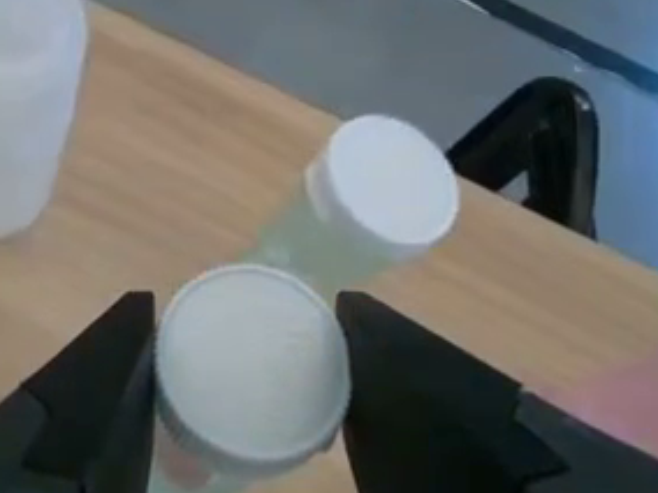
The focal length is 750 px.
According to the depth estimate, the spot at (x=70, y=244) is 0.169 meters from the camera.
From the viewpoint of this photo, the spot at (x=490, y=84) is 1.669 meters away.
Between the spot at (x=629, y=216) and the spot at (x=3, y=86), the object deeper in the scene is the spot at (x=629, y=216).
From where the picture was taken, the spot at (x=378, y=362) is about 0.093 meters away.
